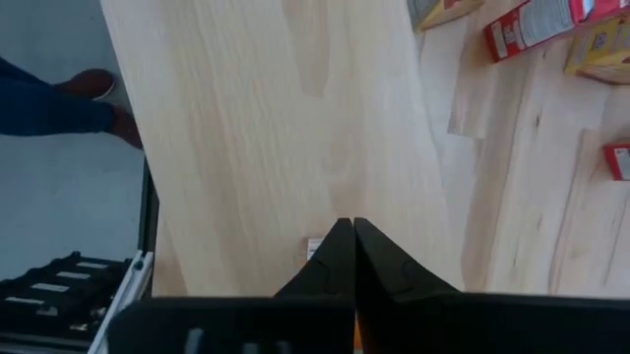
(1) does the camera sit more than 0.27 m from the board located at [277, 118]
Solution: nope
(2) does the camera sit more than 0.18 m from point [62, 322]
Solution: yep
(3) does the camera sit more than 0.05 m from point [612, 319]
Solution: nope
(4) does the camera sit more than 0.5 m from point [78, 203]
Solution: yep
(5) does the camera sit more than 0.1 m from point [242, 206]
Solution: yep
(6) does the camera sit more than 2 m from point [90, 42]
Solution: nope
